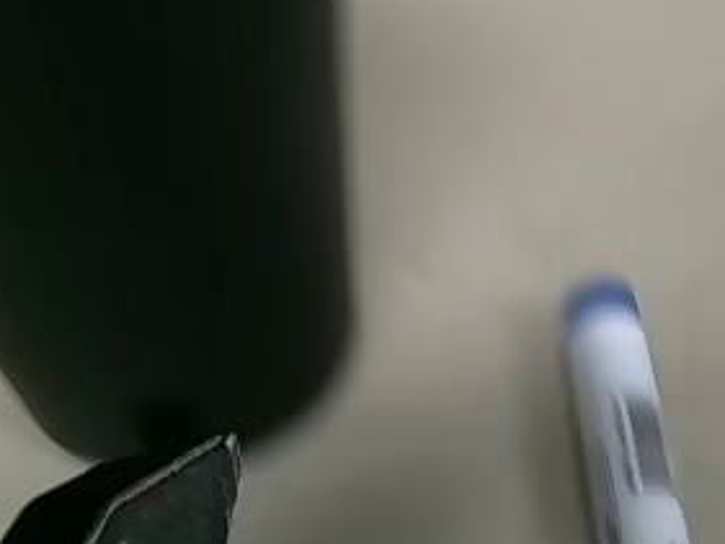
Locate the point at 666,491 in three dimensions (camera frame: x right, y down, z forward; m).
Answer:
(0.047, 0.034, 0.151)

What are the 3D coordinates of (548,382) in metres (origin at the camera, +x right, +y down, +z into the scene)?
(0.034, 0.020, 0.181)

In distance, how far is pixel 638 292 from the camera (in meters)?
0.194

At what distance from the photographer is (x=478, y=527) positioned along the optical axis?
162 mm

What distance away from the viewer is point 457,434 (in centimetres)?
17.6

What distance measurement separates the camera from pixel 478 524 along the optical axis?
16.3cm

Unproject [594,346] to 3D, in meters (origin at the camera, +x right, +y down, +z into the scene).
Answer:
(0.040, 0.013, 0.171)

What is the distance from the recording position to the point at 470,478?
0.556 ft

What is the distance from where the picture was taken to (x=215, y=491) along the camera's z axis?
3.88 inches

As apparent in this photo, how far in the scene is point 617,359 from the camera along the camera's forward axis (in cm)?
16.8

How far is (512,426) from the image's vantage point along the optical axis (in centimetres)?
17.6

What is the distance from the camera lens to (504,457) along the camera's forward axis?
171mm
